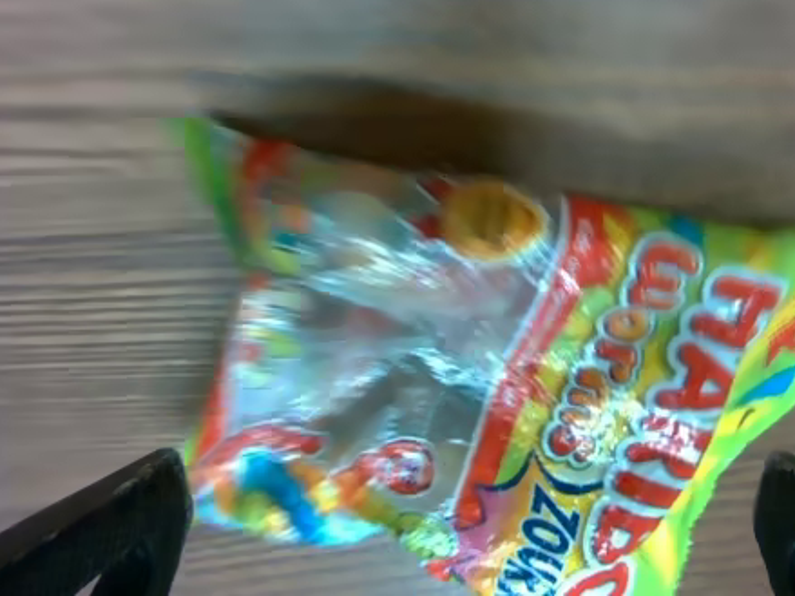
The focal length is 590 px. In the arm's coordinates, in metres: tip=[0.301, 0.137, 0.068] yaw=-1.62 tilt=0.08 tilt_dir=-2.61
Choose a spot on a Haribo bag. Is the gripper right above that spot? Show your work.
Haribo bag: at (527, 361)
Going straight down, the gripper lands at: (461, 325)
Error right in the picture ≈ 0.015 m
Error up in the picture ≈ -0.009 m
Picture right, in the arm's axes = (cos(yaw), sin(yaw)) = (cos(-1.62), sin(-1.62)) = (-0.049, -0.999)
Picture up, in the arm's axes = (-sin(yaw), cos(yaw)) = (0.999, -0.049)
Move = error right * picture right + error up * picture up = 0.015 * (-0.049, -0.999) + (-0.009) * (0.999, -0.049) = (-0.010, -0.015) m
New position = tip + move = (0.301, 0.137) + (-0.010, -0.015) = (0.291, 0.122) m
Length of the move = sqrt((-0.010)^2 + (-0.015)^2) = 0.018 m
Lined up (within 0.02 m)? 0.018 < 0.02, so yes
